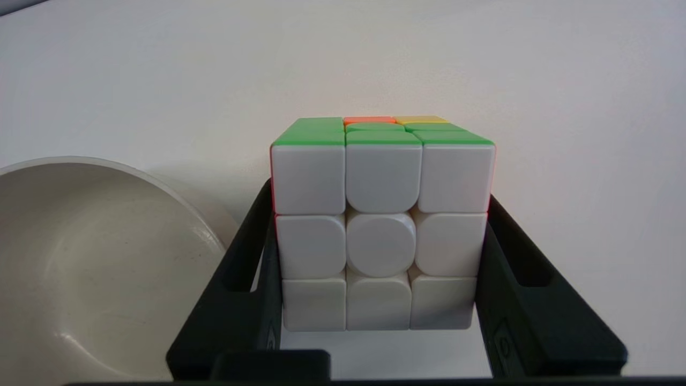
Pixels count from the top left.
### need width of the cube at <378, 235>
2.0 cm

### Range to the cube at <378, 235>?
9.9 cm

